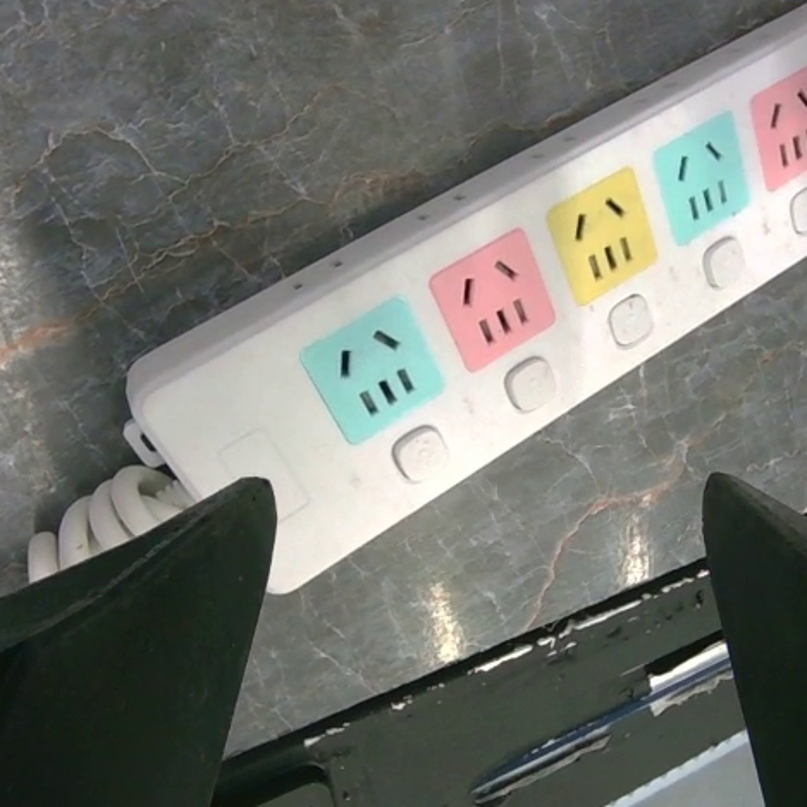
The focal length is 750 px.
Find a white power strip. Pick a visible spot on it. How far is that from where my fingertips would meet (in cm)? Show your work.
Where the fingertips would meet: at (485, 489), depth ~ 14.9 cm
White power strip: at (348, 393), depth ~ 21.2 cm
Ahead = object depth - fingertip depth = 21.2 - 14.9 = 6.3 cm
Right of the fingertips ~ -4.0 cm
Down from the fingertips ~ -2.0 cm
Straight-line distance = sqrt(ahead**2 + right**2 + down**2) = sqrt(6.3**2 + (-4.0)**2 + (-2.0)**2) = 7.7 cm
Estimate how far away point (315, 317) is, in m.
0.201
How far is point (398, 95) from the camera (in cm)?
22.2
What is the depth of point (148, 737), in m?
0.093
